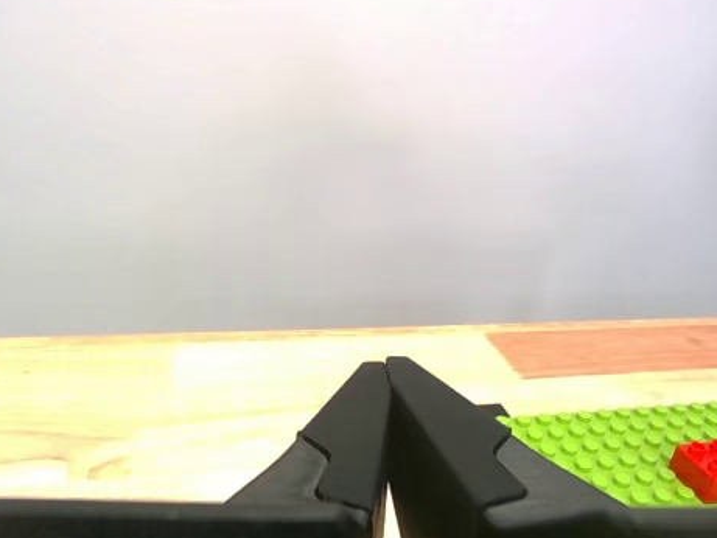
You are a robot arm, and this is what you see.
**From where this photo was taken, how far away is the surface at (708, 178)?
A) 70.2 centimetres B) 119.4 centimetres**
B

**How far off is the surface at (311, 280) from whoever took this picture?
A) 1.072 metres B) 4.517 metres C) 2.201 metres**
A

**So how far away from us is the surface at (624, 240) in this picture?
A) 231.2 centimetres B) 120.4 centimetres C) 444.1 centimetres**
B

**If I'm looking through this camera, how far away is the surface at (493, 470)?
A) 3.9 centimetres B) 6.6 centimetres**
B

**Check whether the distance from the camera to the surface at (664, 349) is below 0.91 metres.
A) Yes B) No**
A

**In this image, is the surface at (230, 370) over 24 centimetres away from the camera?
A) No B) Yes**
B

